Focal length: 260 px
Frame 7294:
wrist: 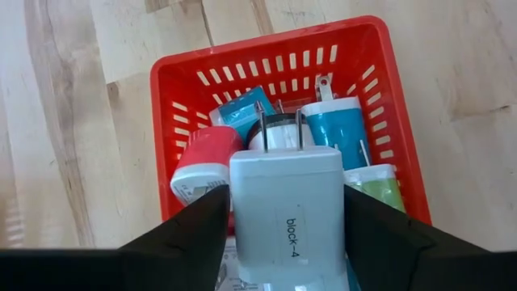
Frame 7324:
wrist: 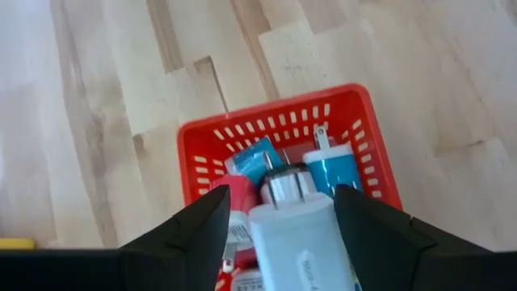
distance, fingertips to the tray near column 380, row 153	2.4 inches
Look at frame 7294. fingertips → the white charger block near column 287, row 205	0.9 inches
